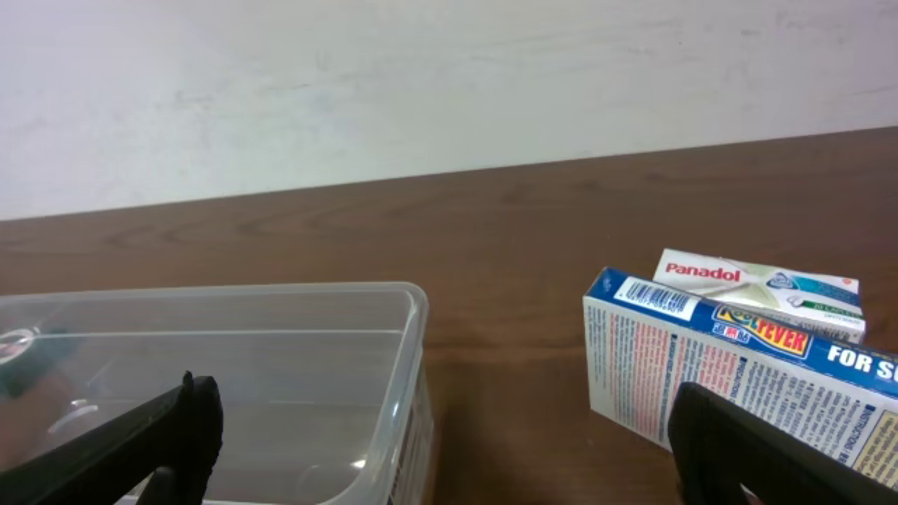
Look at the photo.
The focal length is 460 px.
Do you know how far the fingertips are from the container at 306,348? 21.3 cm
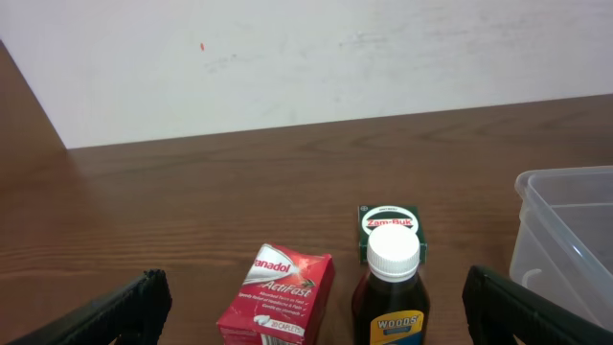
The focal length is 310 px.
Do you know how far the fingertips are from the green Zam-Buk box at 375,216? 24.5 cm
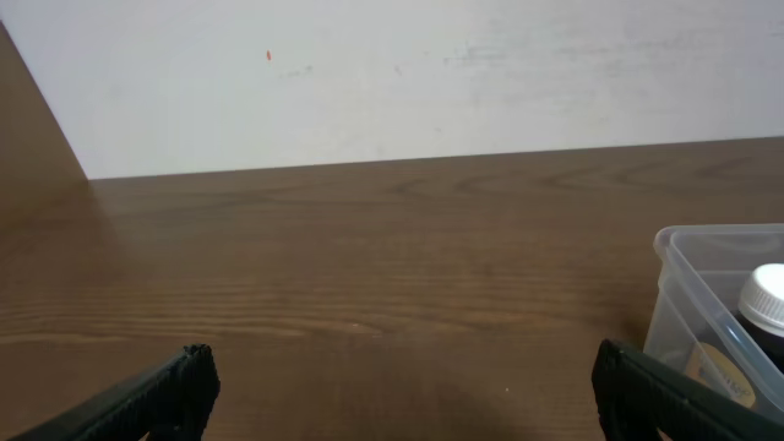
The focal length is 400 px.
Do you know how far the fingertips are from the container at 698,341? 20.0 cm
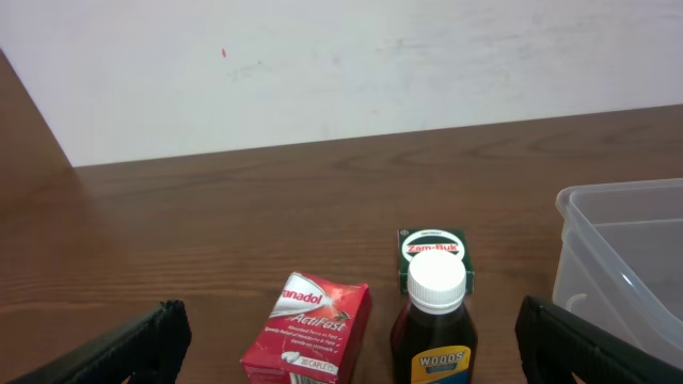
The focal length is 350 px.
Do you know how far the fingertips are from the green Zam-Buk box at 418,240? 24.4 cm
